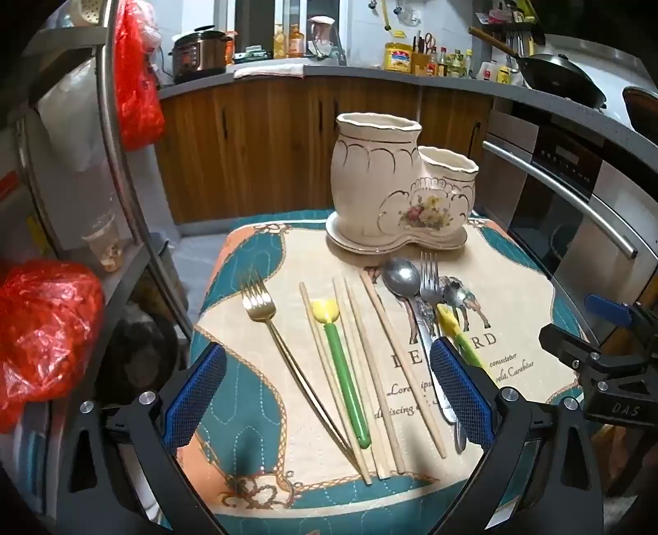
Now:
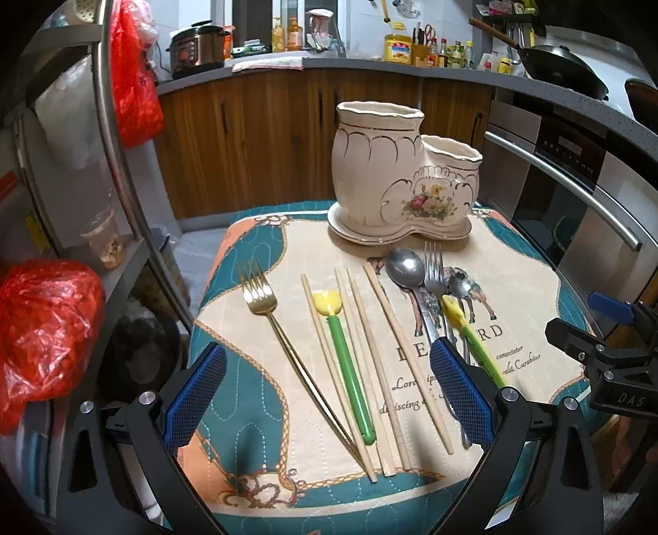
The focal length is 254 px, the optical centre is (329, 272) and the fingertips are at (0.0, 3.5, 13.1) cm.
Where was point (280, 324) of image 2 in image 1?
[278, 331]
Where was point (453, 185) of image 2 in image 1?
[449, 196]
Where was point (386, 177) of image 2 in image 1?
[384, 188]
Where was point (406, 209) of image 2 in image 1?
[403, 219]
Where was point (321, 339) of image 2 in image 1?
[319, 346]
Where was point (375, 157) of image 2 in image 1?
[373, 168]
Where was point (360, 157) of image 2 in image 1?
[358, 168]
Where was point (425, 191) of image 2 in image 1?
[421, 202]
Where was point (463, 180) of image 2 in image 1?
[459, 192]
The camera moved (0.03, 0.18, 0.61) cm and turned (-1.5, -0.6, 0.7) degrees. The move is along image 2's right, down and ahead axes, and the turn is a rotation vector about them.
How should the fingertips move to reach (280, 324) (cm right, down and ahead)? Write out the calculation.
Match in image 1: (278, 331)
Lens distortion: small
With the camera's turn undone = (278, 331) rotated by (1.5, 0.6, -0.7) degrees = (282, 325)
Shift in x = 282 - 280 = 2 px, too small to triangulate
Estimated depth: about 20.7 cm
Right of the camera: about -4.2 cm
Down from the camera: about 4.4 cm
From the fingertips = (right, down, depth) - fingertips = (-4.2, 4.4, 20.7) - (0.0, 3.5, 13.1) = (-4.2, 0.9, 7.6) cm
Is that point where the fingertips would close? no
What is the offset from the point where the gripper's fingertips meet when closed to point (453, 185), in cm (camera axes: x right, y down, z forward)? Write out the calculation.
Match in image 1: (449, 196)
Lens distortion: too large to triangulate
Estimated depth: about 22.7 cm
Right of the camera: about 12.7 cm
Down from the camera: about -8.8 cm
From the fingertips = (right, down, depth) - fingertips = (12.7, -8.8, 22.7) - (0.0, 3.5, 13.1) = (12.7, -12.3, 9.6) cm
Is that point where the fingertips would close? no
